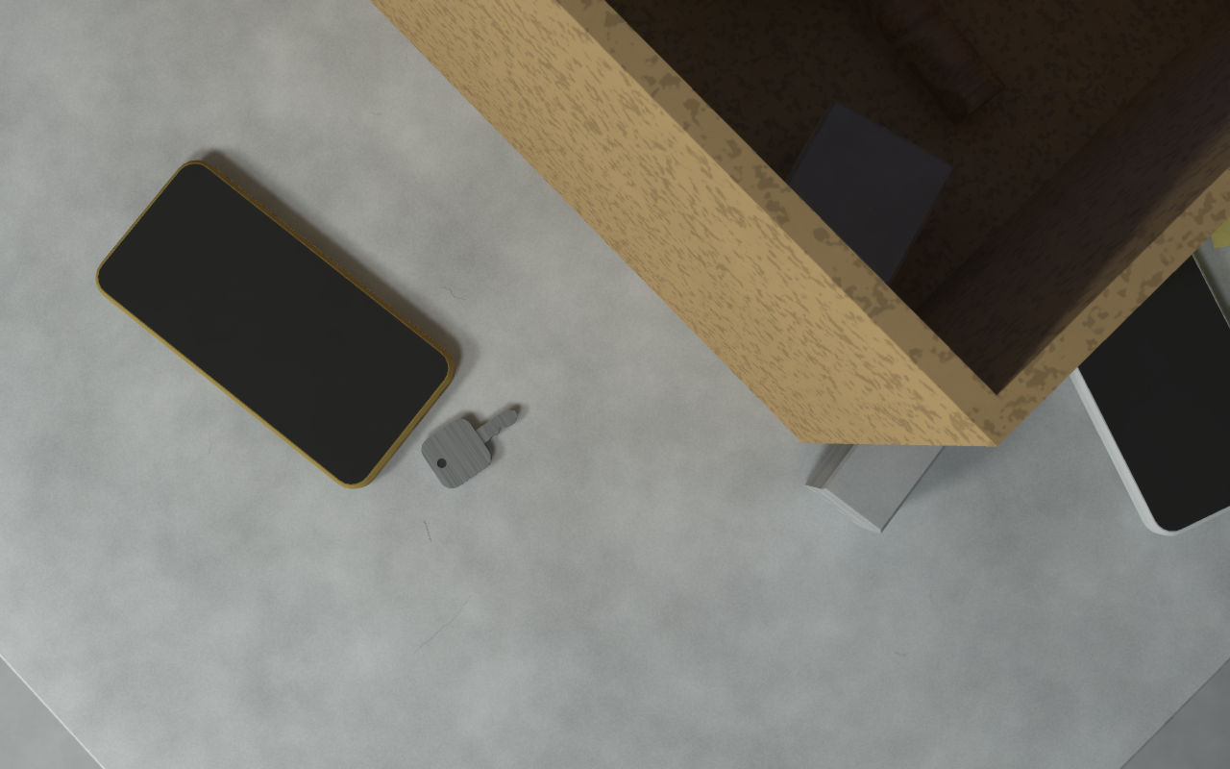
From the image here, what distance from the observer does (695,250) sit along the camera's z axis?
291mm

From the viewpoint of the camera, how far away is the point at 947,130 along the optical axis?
42.5 centimetres

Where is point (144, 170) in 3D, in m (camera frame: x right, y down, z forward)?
(-0.203, -0.092, 0.430)

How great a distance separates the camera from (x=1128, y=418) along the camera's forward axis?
413 mm

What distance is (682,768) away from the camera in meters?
0.414

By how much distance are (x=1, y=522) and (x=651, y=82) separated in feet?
1.196

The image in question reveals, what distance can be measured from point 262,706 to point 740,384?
0.242 metres

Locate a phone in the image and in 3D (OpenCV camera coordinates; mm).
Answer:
(275, 324), at (-143, -25, 418)

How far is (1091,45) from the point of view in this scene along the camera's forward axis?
1.401 ft

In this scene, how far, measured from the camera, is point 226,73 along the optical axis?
43.2cm

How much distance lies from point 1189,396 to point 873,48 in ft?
0.646

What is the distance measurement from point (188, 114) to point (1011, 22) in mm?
357

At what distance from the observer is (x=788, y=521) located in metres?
0.420

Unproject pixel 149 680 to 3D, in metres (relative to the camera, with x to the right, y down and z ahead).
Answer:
(-0.196, 0.124, 0.418)

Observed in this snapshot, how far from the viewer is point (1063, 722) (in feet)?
1.359
